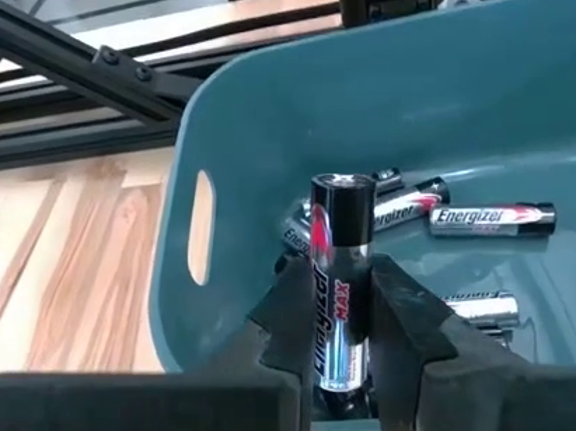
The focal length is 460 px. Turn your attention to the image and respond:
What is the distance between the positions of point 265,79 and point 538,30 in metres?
0.110

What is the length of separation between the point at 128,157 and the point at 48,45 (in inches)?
3.37

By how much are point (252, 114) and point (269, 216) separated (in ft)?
0.157

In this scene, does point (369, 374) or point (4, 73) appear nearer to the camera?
point (369, 374)

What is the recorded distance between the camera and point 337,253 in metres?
0.094

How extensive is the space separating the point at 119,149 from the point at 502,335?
0.829 ft

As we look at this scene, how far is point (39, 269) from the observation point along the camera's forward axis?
0.258 meters

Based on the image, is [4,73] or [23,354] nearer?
[23,354]

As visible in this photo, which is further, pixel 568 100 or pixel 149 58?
pixel 149 58

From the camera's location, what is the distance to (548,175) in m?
0.211

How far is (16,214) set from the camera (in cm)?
29.5

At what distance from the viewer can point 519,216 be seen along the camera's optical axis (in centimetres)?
18.7

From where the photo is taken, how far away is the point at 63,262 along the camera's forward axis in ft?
0.842

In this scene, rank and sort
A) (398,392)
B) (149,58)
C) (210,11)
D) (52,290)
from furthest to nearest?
(210,11) > (149,58) > (52,290) > (398,392)

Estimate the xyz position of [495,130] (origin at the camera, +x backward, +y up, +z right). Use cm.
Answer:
(-20.8, 3.9, 9.5)

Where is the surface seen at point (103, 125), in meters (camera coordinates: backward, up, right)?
(-0.302, 0.061, -0.125)

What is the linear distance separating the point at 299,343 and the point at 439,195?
0.509ft

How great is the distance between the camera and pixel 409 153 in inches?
8.60

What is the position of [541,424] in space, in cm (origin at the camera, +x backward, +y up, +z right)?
(-3.8, -1.7, 2.1)

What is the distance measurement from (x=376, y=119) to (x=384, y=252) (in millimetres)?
61

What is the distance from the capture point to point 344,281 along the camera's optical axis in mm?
94

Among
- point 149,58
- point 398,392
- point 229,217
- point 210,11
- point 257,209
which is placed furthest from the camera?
point 210,11

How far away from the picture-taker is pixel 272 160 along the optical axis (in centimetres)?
21.1
